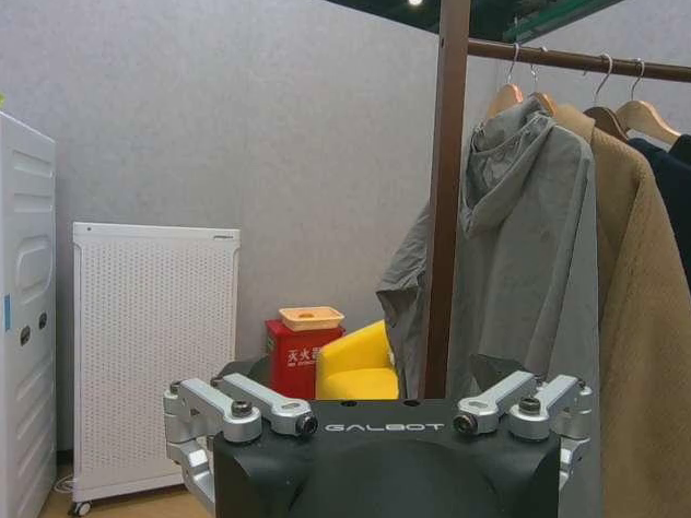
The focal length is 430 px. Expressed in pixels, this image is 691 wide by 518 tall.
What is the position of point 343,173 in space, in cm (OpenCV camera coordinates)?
(-0.8, -44.4, 224.6)

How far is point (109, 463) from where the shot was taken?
5.188 ft

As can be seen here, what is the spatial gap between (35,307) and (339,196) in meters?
1.381

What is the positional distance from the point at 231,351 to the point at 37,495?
809mm

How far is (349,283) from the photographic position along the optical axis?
2325 millimetres

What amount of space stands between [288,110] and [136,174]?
0.751 metres

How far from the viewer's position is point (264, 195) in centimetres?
208.3

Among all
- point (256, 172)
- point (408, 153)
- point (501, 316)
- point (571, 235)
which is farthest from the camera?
point (408, 153)

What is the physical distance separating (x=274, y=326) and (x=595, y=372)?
5.763ft

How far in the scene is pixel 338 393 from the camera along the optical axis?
1906 millimetres

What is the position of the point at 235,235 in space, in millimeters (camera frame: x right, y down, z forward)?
(-427, -90, 1682)

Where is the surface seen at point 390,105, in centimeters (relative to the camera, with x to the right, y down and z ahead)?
(24.3, -82.2, 231.6)

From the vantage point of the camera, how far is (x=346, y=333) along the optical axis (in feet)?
7.656

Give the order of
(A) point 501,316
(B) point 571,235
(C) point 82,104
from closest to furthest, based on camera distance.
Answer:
(B) point 571,235
(A) point 501,316
(C) point 82,104

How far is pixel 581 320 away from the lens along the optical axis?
44.9 centimetres

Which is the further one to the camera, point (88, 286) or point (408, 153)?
point (408, 153)

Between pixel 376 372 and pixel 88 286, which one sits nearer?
pixel 88 286

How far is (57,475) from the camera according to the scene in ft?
5.719

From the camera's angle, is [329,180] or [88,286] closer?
[88,286]

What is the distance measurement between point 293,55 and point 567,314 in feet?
6.482

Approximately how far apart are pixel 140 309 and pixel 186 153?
741mm

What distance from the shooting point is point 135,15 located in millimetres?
1781

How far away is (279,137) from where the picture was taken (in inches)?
82.06
